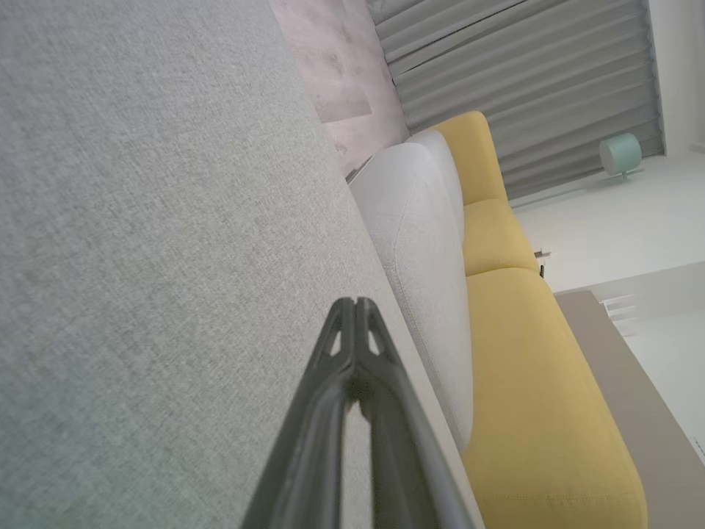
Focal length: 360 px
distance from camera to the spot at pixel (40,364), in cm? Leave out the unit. 9.5
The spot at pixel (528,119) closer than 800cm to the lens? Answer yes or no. Yes.
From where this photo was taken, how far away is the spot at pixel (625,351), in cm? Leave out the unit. 134.6
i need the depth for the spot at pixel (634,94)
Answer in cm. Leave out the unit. 295.7
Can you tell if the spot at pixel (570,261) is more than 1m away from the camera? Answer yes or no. Yes.
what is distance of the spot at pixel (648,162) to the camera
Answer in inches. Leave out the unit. 120.6
